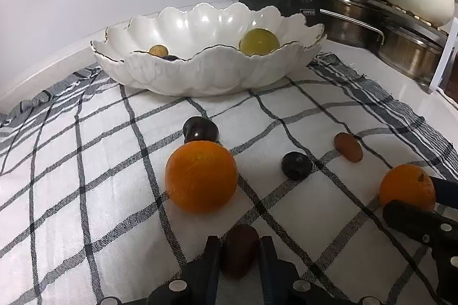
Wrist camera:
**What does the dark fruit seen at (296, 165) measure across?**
From the image, the width of the dark fruit seen at (296, 165) is estimated at 2.2 centimeters.

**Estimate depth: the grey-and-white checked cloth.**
The scene depth at the grey-and-white checked cloth is 13.6 centimeters.

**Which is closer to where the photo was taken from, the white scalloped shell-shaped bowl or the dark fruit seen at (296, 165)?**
Depth-wise, of the white scalloped shell-shaped bowl and the dark fruit seen at (296, 165), the nearer is the dark fruit.

